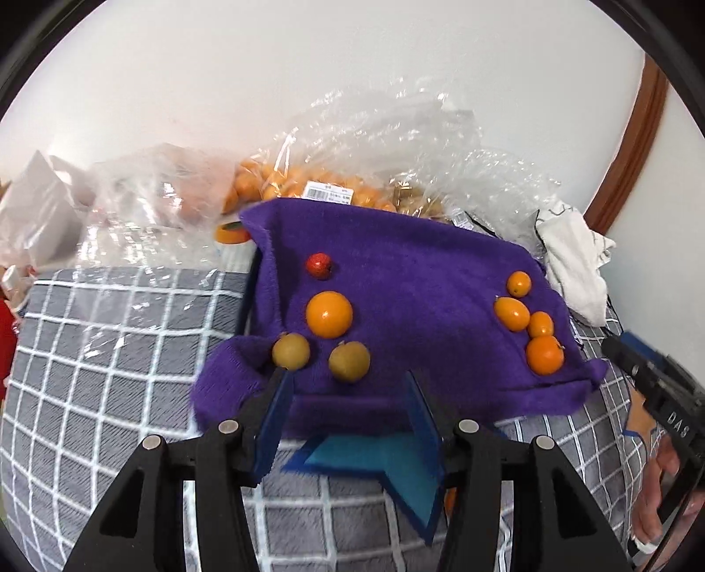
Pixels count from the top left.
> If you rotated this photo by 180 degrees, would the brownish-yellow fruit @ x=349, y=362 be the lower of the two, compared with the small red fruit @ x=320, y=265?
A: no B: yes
A
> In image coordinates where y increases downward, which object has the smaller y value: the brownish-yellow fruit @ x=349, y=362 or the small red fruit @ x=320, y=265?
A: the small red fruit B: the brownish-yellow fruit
A
